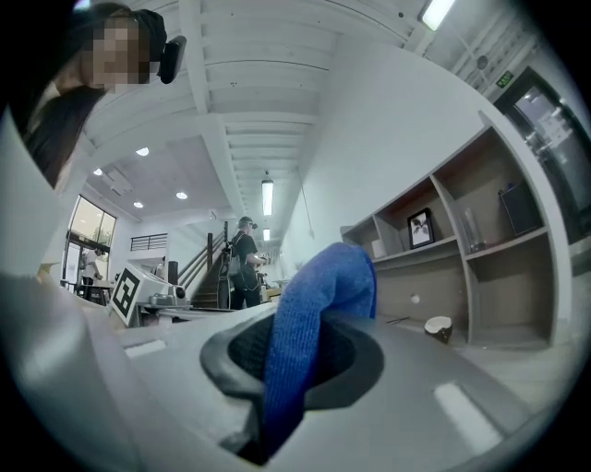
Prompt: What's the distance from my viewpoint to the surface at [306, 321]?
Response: 0.07 m

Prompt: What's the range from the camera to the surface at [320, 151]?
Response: 1.44 m

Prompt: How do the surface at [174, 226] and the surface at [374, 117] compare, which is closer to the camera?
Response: The surface at [374, 117]

